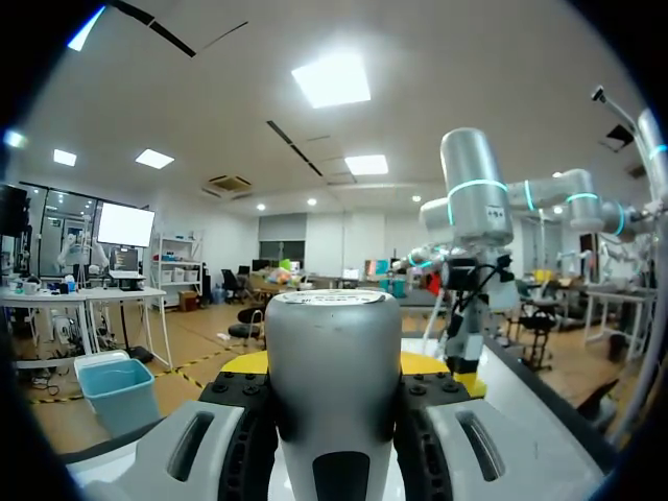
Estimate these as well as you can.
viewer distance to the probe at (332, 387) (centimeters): 6
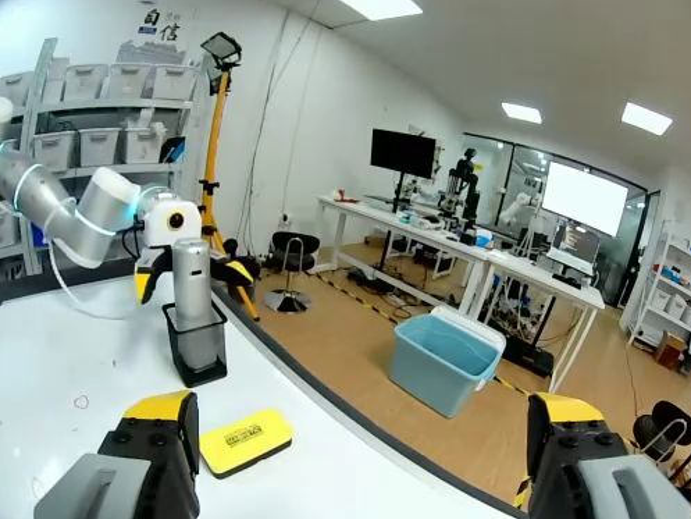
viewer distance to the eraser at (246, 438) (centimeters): 26
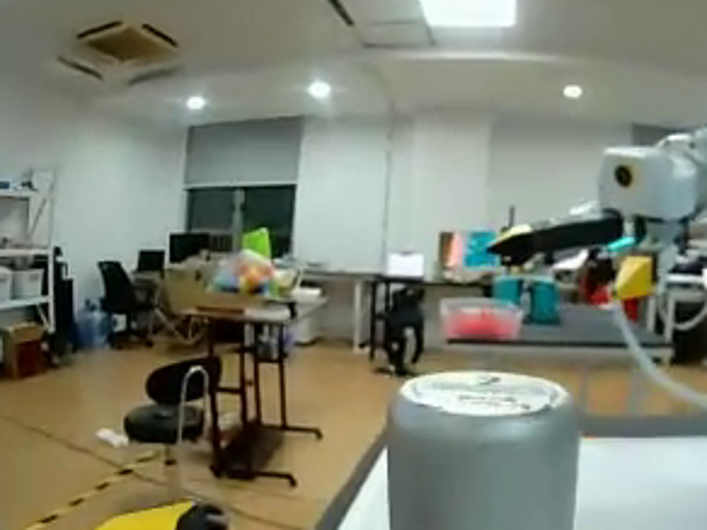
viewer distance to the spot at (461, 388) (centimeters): 12
